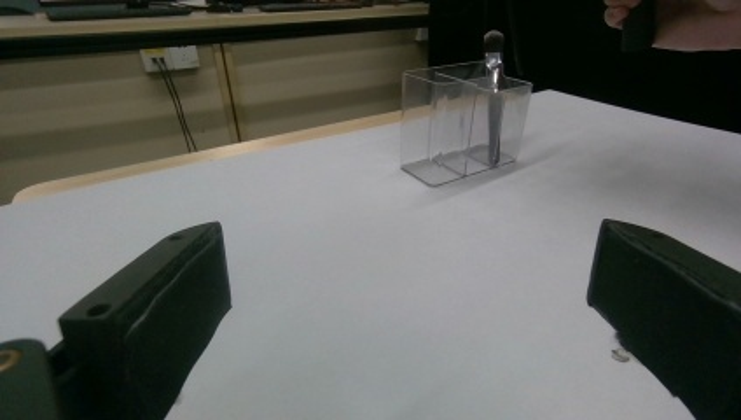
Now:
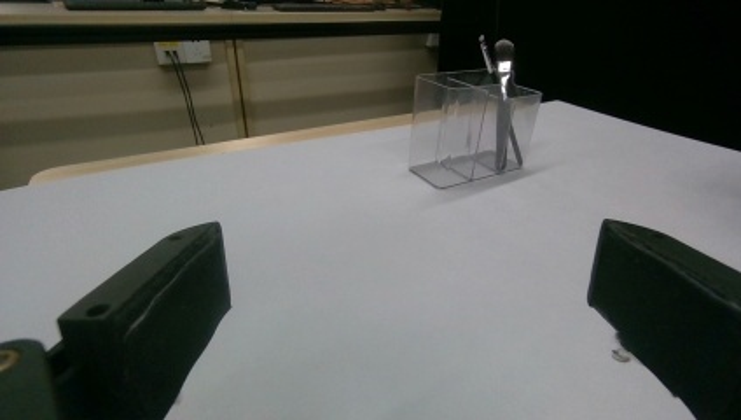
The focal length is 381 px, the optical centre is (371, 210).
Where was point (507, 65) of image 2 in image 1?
[497, 57]
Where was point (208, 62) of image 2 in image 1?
[197, 67]
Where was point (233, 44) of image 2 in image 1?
[220, 48]
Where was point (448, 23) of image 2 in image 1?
[436, 17]
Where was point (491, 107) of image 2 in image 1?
[481, 101]
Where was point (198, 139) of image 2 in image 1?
[190, 145]
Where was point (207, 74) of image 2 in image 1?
[195, 79]
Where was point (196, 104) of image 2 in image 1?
[186, 110]
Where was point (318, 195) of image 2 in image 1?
[308, 199]
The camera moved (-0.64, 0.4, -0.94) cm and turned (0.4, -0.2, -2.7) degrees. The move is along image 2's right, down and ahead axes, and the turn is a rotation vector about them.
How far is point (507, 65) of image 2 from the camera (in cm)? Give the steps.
Same point in image 1: (497, 57)
Lens distortion: small
Without the rotation = (497, 57) rotated by (-0.4, 0.2, 2.7) degrees = (505, 66)
Shift in x = 505 - 507 = -2 px, too small to triangulate
Depth: about 41.2 cm
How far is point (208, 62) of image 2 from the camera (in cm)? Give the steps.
Same point in image 1: (197, 67)
Lens distortion: small
Without the rotation = (197, 67) rotated by (-0.4, 0.2, 2.7) degrees = (206, 62)
Shift in x = 206 - 208 = -2 px, too small to triangulate
Depth: about 134.1 cm
